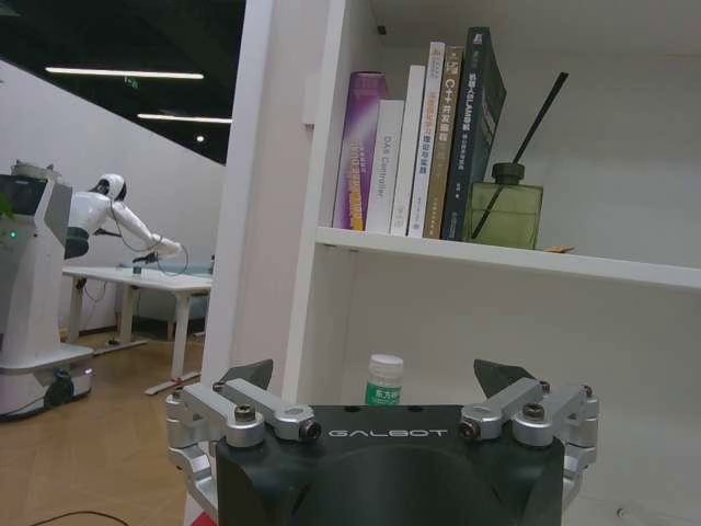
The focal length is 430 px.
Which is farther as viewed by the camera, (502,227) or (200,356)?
(200,356)

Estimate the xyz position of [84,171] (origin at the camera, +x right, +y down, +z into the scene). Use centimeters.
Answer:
(-242.5, -87.6, 391.4)

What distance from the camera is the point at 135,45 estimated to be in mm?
6317

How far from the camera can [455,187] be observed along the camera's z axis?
50.8cm

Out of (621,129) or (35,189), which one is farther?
(35,189)

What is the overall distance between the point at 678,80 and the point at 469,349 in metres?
0.498

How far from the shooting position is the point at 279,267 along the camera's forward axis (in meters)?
0.761

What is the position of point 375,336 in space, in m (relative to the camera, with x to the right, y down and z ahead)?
(0.041, 0.115, 0.713)

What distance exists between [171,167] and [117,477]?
3.902 metres

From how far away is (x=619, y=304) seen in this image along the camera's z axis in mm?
637

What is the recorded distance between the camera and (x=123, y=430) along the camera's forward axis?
2285mm

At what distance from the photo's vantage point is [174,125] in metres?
5.811

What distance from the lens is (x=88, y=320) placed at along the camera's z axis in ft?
12.791

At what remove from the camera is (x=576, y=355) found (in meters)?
0.650

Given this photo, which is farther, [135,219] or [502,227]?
[135,219]

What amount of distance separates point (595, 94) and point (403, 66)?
297 millimetres

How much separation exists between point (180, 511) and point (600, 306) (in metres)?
1.712

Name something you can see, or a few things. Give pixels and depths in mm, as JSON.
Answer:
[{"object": "green-topped jar", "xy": [383, 377], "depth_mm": 492}]
